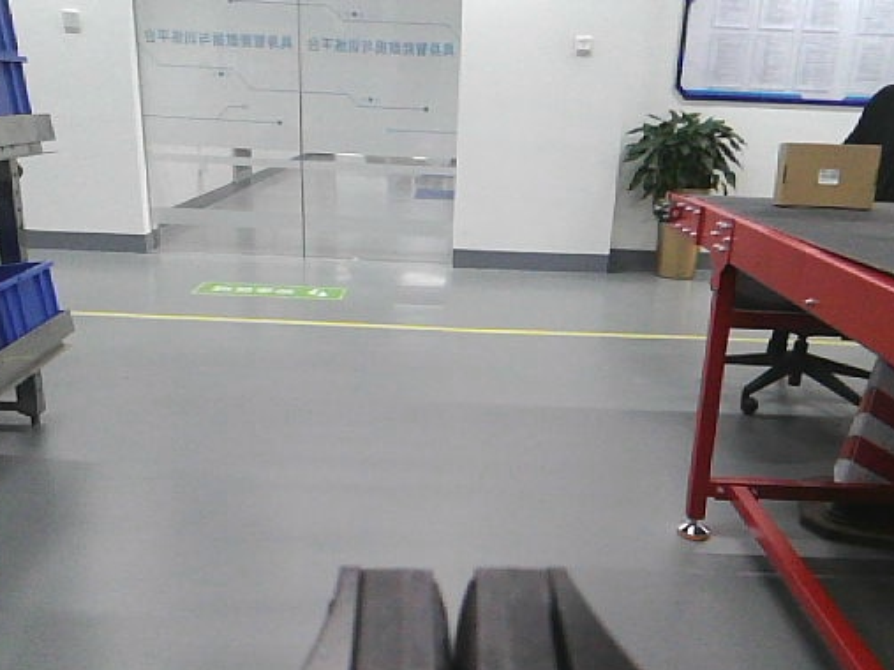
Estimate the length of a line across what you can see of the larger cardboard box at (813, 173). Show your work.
Physical span: about 24.1 cm
Edge pixels: (777, 172), (876, 177)
Apparent span = sqrt((876 - 777)^2 + (177 - 172)^2) = 99 px
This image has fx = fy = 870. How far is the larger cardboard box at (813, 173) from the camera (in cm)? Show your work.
Depth = focal length * physical span / apparent span = 870 * 24.1 / 99 = 211.8 cm
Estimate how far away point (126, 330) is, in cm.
366.5
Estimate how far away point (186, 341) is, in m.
3.557
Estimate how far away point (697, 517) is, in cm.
212.7
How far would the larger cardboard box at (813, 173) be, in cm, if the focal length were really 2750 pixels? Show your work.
Depth = focal length * physical span / apparent span = 2750 * 24.1 / 99 = 669.4 cm
